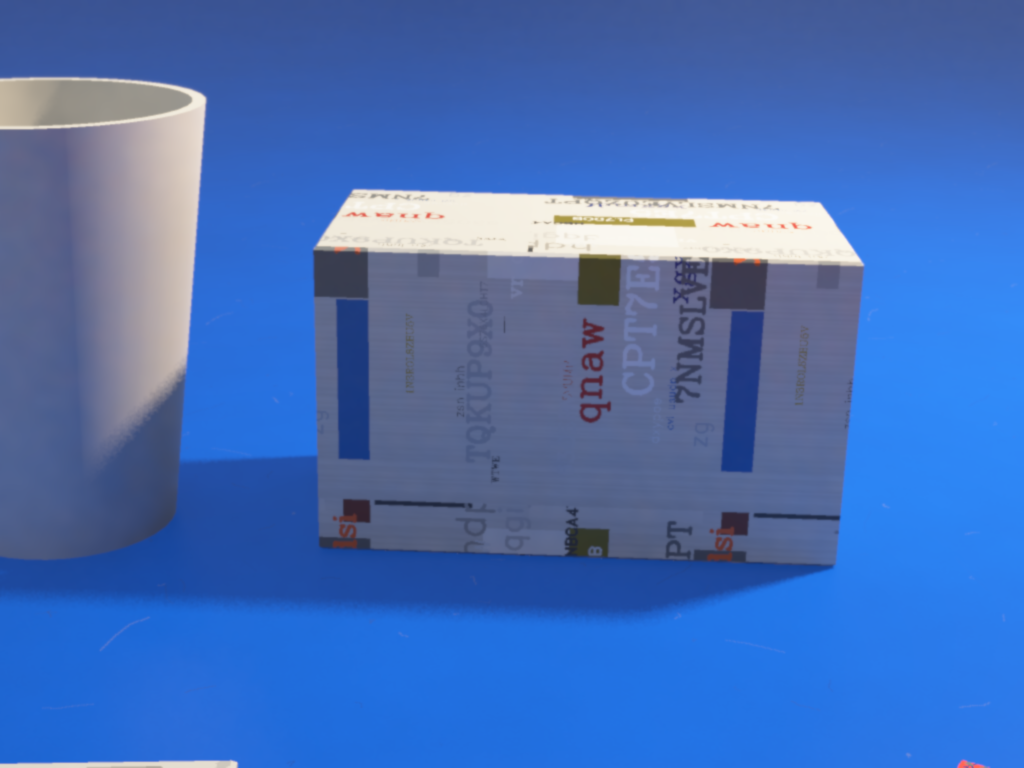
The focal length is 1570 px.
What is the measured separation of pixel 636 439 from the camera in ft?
1.23

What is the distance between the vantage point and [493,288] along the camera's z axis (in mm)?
363

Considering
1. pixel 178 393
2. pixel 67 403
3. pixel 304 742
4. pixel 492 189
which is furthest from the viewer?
pixel 492 189

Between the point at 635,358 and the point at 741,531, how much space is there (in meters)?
0.05

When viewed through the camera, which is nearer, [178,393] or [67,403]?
[67,403]

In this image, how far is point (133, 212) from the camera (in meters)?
0.35

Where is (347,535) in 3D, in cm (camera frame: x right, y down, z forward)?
(-4.0, 3.7, 38.5)

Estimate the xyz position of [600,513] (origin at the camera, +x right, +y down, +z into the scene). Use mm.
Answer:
(21, 31, 380)

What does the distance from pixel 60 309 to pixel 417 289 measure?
80mm

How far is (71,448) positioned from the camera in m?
0.37

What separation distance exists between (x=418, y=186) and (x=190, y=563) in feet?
1.49

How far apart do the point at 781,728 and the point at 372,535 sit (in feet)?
0.39

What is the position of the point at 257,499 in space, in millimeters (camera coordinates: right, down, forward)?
(-67, 30, 415)

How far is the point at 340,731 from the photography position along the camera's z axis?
12.08 inches

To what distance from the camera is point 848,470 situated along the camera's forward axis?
44.4cm

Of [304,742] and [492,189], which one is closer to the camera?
[304,742]

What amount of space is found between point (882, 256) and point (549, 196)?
0.999 feet

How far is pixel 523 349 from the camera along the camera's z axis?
1.206ft

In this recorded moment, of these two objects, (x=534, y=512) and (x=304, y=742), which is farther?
(x=534, y=512)

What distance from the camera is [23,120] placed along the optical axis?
404 millimetres

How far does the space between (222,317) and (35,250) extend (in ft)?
0.75

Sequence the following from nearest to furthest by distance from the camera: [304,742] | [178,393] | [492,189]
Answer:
[304,742], [178,393], [492,189]

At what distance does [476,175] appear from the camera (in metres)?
0.84
